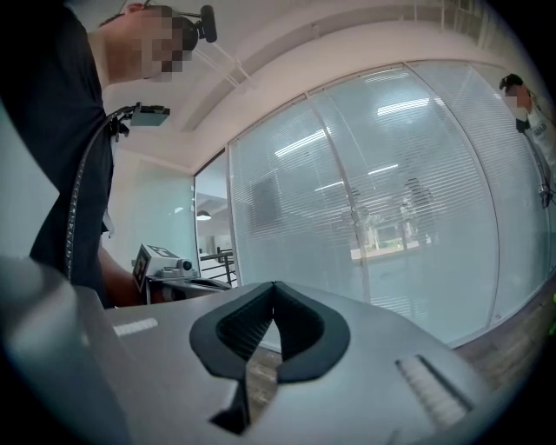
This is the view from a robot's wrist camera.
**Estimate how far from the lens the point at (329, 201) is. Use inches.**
31.7

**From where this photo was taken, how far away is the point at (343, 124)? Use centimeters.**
76.4

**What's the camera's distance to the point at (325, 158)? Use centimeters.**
82.9

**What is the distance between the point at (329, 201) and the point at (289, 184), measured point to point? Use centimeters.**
32.2

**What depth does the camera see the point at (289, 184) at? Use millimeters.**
961

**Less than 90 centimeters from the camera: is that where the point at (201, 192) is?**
no

